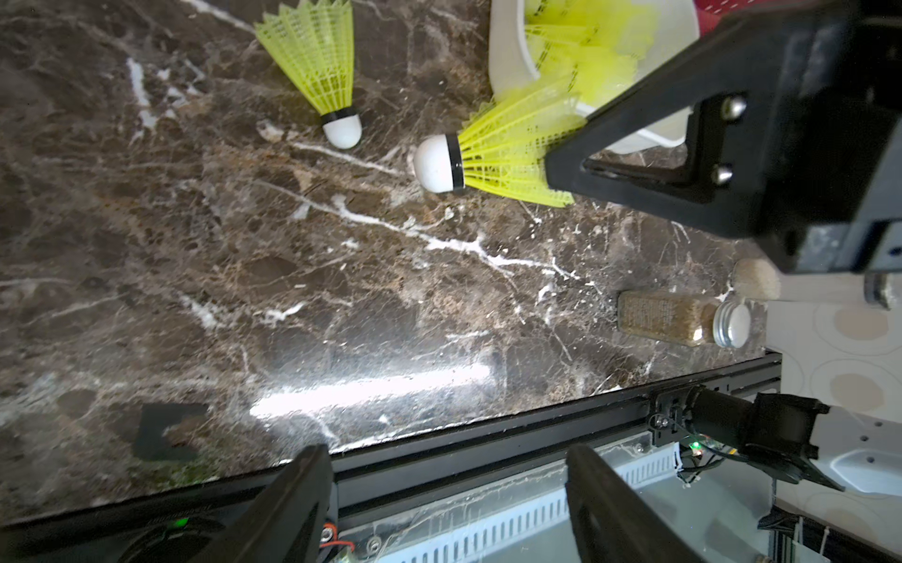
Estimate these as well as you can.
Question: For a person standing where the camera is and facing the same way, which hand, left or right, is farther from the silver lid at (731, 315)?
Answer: left

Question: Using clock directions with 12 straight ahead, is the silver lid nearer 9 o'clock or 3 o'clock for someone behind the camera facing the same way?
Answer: 3 o'clock

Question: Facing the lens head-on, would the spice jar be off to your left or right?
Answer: left

